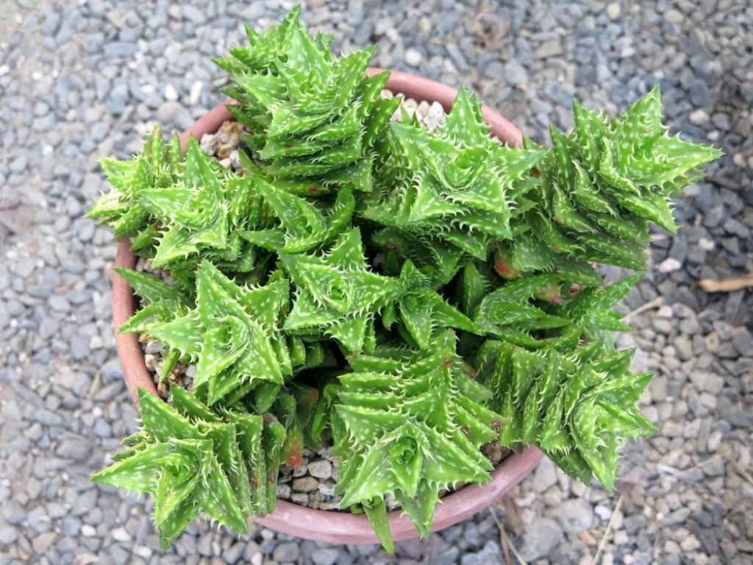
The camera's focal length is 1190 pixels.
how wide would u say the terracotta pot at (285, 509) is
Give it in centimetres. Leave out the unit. 24.9
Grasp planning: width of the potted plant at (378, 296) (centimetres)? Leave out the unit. 27.2
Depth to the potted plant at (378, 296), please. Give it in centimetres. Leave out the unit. 56.1
